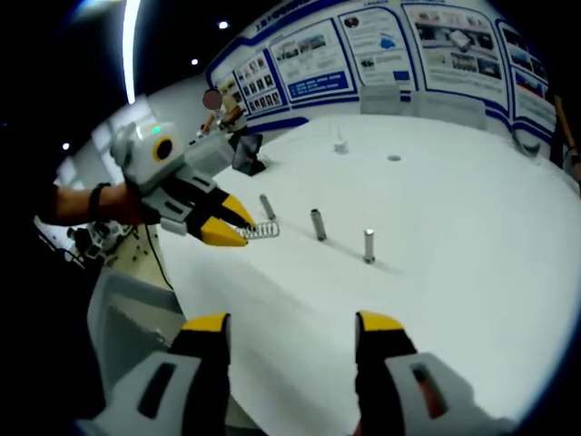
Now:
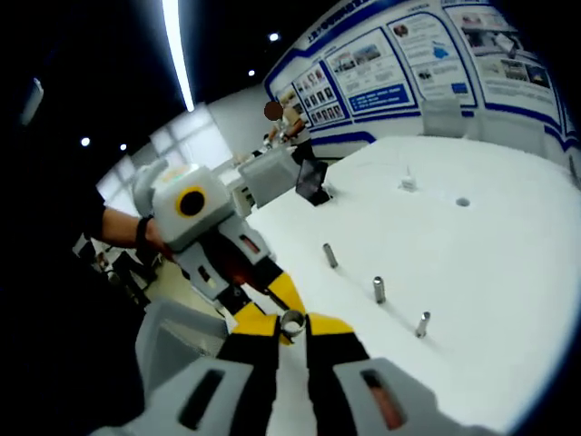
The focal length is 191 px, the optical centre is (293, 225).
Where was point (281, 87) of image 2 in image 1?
[222, 76]
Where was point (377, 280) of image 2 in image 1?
[314, 212]
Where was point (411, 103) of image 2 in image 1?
[350, 89]
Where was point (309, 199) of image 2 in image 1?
[245, 172]
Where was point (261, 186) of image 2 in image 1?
hidden
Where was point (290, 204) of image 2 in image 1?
[228, 177]
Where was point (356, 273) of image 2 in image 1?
[295, 221]
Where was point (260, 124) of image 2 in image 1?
[197, 115]
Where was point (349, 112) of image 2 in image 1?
[288, 98]
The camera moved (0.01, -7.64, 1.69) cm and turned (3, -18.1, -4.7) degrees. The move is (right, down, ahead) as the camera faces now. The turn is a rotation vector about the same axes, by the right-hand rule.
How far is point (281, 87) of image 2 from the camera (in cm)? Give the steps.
Match in image 1: (222, 76)
Lens distortion: too large to triangulate
Depth ≈ 336.3 cm
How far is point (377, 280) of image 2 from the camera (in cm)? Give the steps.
Match in image 1: (314, 212)
Lens distortion: too large to triangulate
Depth ≈ 24.1 cm
